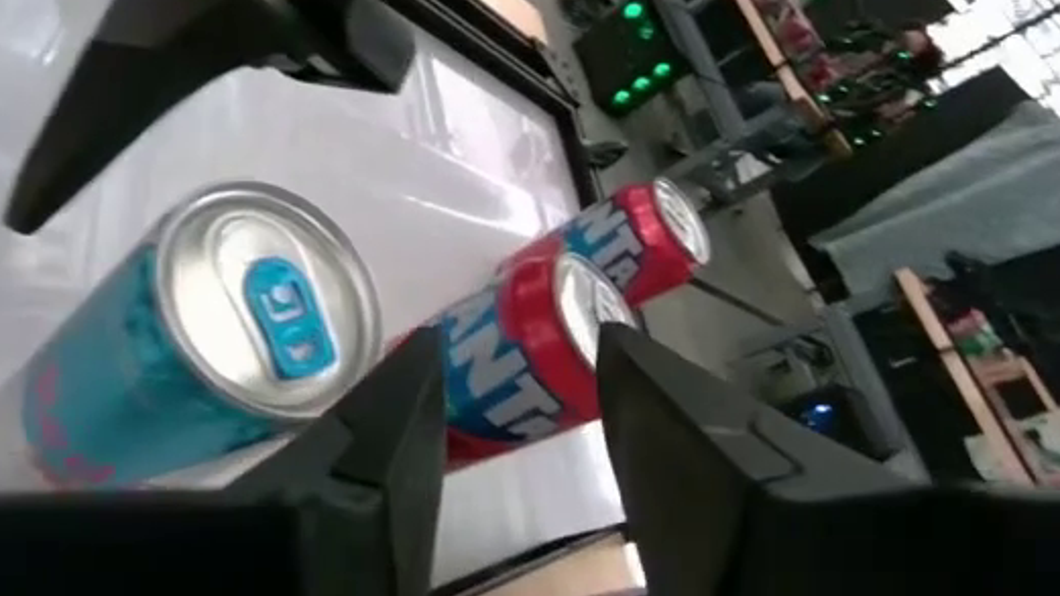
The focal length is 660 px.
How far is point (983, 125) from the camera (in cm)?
365.6
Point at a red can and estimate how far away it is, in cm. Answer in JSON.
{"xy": [637, 232], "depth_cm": 36.0}
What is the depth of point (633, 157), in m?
3.420
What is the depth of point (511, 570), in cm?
27.3
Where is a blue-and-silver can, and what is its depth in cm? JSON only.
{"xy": [220, 338], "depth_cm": 12.2}
